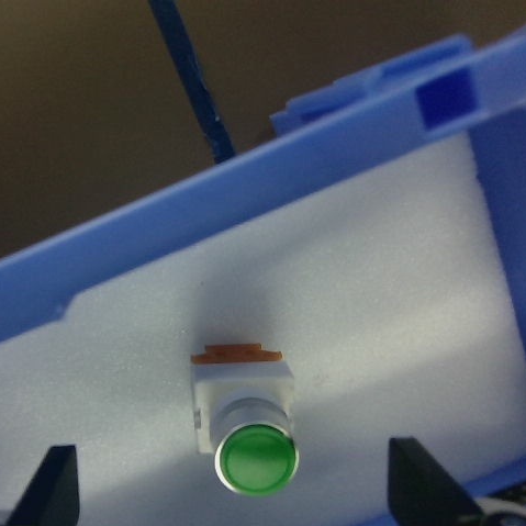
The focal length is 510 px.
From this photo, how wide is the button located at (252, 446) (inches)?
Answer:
1.1 inches
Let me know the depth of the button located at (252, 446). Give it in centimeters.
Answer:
17.4 centimeters
